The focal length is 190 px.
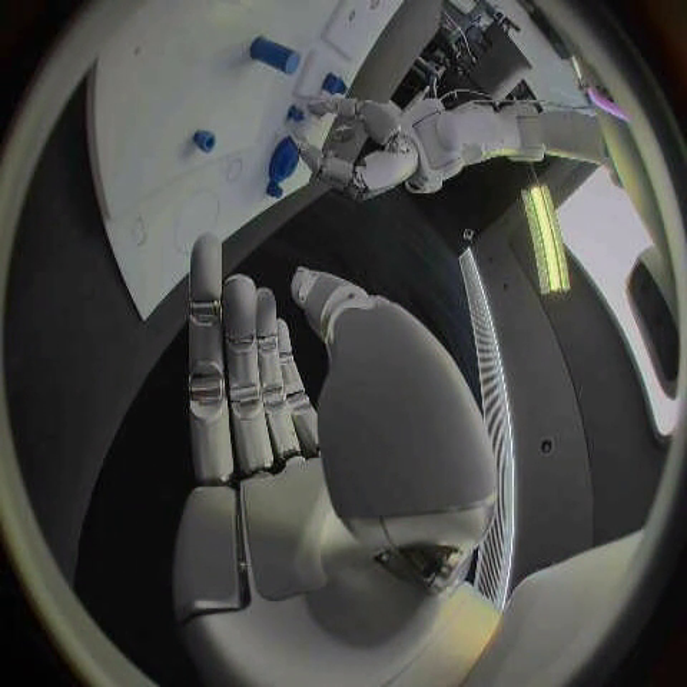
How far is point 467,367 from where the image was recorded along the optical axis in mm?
1567

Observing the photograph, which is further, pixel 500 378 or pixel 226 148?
pixel 500 378

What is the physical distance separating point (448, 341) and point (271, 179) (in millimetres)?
1642

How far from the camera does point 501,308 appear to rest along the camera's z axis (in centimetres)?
185.7

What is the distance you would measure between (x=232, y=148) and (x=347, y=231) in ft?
3.894

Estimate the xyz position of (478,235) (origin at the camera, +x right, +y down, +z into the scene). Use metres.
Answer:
(2.306, -1.423, 2.528)

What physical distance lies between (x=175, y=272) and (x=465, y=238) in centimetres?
361.2

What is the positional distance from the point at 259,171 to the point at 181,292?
0.171m

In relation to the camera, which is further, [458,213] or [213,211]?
[458,213]

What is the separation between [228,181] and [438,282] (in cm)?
204.7

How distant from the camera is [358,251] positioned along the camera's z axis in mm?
1220

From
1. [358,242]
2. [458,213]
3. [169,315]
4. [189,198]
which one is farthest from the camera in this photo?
[458,213]

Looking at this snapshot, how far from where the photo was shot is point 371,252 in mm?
1295

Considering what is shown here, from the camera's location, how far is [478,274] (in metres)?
2.334

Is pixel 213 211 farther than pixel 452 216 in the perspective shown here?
No

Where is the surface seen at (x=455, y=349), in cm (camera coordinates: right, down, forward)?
(102.3, 5.2, 152.2)

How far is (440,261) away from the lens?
2.127m

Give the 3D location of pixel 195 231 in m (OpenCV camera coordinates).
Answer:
(-0.160, -0.099, 0.166)

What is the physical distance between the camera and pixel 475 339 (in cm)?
199.6

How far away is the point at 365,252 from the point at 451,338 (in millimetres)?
983

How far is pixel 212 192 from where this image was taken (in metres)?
0.156

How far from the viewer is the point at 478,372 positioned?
5.644 ft

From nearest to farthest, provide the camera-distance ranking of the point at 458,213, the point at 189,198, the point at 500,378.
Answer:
the point at 189,198 < the point at 500,378 < the point at 458,213
